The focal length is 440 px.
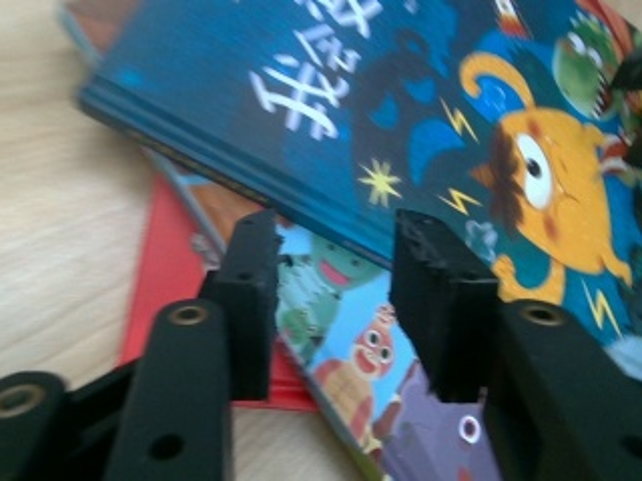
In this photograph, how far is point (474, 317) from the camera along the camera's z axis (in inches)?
3.05

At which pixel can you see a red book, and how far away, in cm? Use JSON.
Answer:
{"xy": [173, 271], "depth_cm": 13.6}

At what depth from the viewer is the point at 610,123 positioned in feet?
0.767

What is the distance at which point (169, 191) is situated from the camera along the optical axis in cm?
14.3

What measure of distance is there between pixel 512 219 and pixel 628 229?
75mm

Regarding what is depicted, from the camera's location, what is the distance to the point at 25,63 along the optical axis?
0.474 feet

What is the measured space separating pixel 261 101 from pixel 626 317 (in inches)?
7.06

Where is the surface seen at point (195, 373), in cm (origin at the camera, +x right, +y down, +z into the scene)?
(-1.7, 1.9, 5.9)

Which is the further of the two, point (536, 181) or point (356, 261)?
point (536, 181)

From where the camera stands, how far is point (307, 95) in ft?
0.511

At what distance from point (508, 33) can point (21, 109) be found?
217 mm

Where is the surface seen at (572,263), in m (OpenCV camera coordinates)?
(0.106, 0.010, 0.191)

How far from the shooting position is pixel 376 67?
0.174 meters

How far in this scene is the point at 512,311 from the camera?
0.245 feet

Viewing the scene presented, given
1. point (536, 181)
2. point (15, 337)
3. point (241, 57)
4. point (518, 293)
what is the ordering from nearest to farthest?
point (15, 337) < point (241, 57) < point (518, 293) < point (536, 181)

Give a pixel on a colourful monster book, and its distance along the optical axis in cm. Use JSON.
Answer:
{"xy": [350, 339], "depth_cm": 14.5}

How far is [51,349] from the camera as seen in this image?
0.410 ft

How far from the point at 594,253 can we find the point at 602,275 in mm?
10

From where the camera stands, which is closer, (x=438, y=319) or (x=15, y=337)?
(x=438, y=319)
